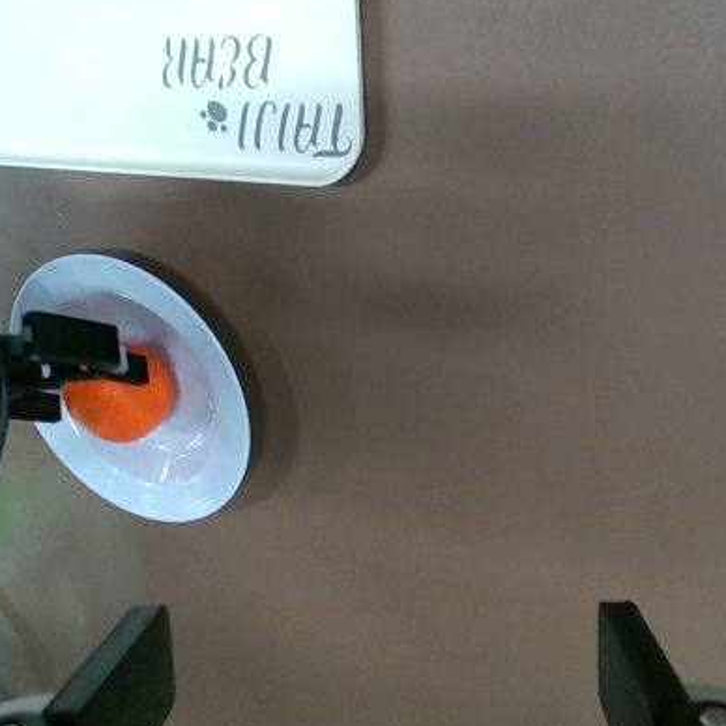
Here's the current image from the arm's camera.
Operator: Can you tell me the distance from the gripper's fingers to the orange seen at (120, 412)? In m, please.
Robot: Roughly 0.405 m.
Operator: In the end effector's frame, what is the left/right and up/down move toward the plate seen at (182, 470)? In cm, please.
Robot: Go 18.1 cm to the left and 7.8 cm down.
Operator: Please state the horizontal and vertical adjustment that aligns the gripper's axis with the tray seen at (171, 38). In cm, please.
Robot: The in-plane displacement from the gripper axis to the tray seen at (171, 38) amounts to 15.0 cm to the left and 22.0 cm up.
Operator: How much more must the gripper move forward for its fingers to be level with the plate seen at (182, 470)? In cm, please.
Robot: 39.1 cm.
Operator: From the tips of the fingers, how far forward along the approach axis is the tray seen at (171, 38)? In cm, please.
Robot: Around 31.3 cm to go.
